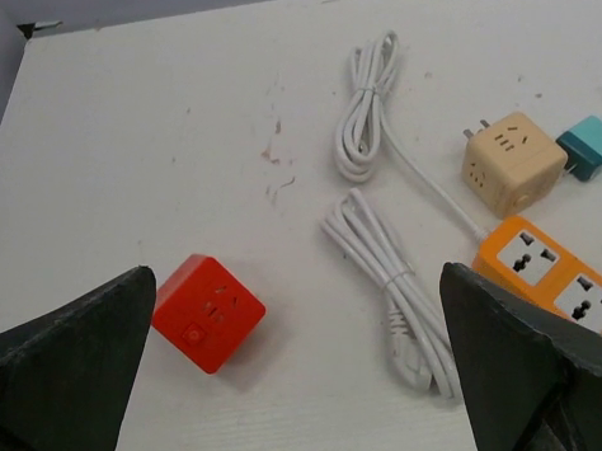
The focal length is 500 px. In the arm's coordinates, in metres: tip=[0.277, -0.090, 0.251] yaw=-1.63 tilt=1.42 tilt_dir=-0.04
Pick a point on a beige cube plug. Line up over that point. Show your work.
Beige cube plug: pixel (513, 161)
Where the gripper would land: (352, 410)
Offset right in the image ~ 0.133 m
Offset up in the image ~ 0.162 m
Image right, in the arm's axes = (cos(yaw), sin(yaw)) = (cos(-1.63), sin(-1.63)) = (-0.059, -0.998)
Image up, in the arm's axes = (-sin(yaw), cos(yaw)) = (0.998, -0.059)
Move = offset right * image right + offset up * image up = 0.133 * (-0.059, -0.998) + 0.162 * (0.998, -0.059) = (0.154, -0.142) m
Goal = tip + move = (0.277, -0.090) + (0.154, -0.142) = (0.431, -0.232) m
Distance to move = sqrt(0.154**2 + (-0.142)**2) = 0.209 m
Lined up to begin with (within 0.02 m)? 0.209 >= 0.02, so no
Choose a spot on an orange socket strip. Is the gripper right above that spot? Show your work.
Orange socket strip: pixel (518, 257)
Where the gripper would land: (352, 410)
Offset right in the image ~ 0.128 m
Offset up in the image ~ 0.096 m
Image right, in the arm's axes = (cos(yaw), sin(yaw)) = (cos(-1.63), sin(-1.63)) = (-0.059, -0.998)
Image up, in the arm's axes = (-sin(yaw), cos(yaw)) = (0.998, -0.059)
Move = offset right * image right + offset up * image up = 0.128 * (-0.059, -0.998) + 0.096 * (0.998, -0.059) = (0.088, -0.133) m
Goal = tip + move = (0.277, -0.090) + (0.088, -0.133) = (0.365, -0.223) m
Distance to move = sqrt(0.088**2 + (-0.133)**2) = 0.159 m
Lined up (within 0.02 m)? 0.159 >= 0.02, so no
